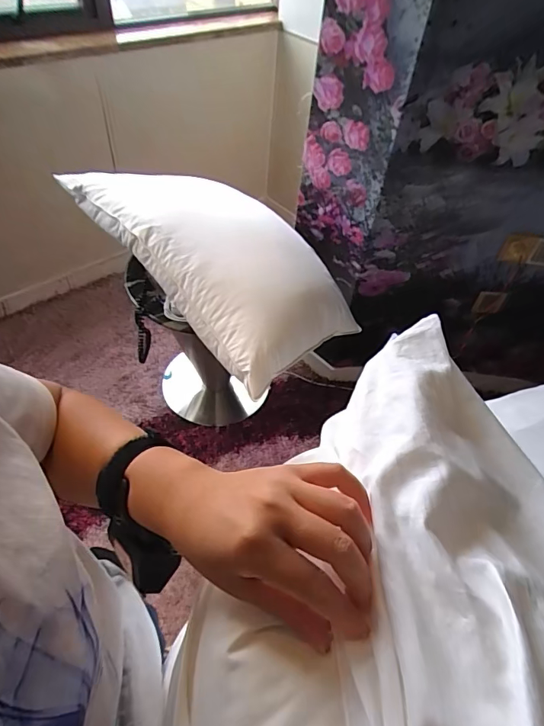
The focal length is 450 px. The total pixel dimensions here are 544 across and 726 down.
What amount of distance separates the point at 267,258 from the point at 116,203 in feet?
1.21

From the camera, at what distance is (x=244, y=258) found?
42.78 inches

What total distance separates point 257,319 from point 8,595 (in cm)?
81.7

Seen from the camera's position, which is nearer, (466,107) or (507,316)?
(466,107)

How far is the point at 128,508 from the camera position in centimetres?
30.6

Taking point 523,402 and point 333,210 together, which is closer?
point 523,402

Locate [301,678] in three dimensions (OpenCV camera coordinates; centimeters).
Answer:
(1.5, 16.6, 23.7)

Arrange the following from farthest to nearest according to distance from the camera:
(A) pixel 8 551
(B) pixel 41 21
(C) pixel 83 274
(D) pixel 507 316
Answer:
(C) pixel 83 274, (D) pixel 507 316, (B) pixel 41 21, (A) pixel 8 551

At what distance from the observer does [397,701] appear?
0.21 metres

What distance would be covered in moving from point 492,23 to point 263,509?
1.06 m

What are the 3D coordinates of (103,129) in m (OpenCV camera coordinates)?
(-0.546, -0.755, 1.454)

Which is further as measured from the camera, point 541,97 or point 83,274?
point 83,274

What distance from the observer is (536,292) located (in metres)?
1.37

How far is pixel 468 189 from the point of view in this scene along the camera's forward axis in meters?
1.15

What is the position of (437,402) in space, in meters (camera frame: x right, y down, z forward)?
(0.122, 0.029, 0.331)

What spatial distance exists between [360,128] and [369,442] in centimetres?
98.8

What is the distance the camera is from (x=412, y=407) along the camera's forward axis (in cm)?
31.3

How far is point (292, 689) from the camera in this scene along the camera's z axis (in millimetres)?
232

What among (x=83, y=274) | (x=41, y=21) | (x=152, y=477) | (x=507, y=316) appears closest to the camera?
(x=152, y=477)

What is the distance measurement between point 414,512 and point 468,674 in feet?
0.26

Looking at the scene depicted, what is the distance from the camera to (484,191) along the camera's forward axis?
1.16m

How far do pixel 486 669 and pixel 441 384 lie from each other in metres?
0.18

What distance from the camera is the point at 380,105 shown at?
1.04 m
